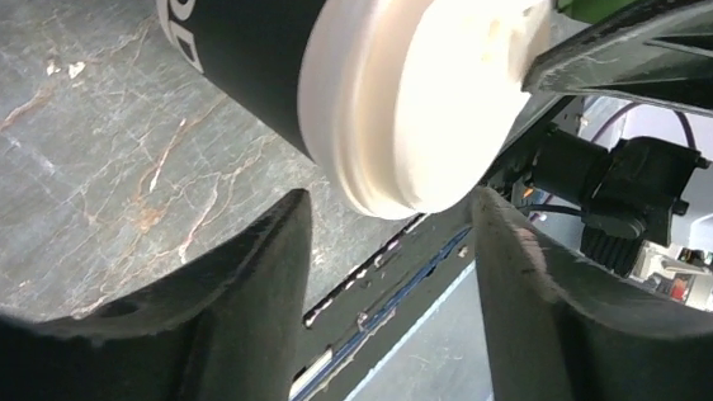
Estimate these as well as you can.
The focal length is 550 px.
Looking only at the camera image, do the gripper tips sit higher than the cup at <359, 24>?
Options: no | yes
no
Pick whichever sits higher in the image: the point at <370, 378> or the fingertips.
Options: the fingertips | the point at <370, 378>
the fingertips
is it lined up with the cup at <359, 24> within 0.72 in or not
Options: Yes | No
No
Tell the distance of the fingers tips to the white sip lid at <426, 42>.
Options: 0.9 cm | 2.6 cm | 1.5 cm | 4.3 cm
4.3 cm
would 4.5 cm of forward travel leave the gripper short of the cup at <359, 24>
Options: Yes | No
No
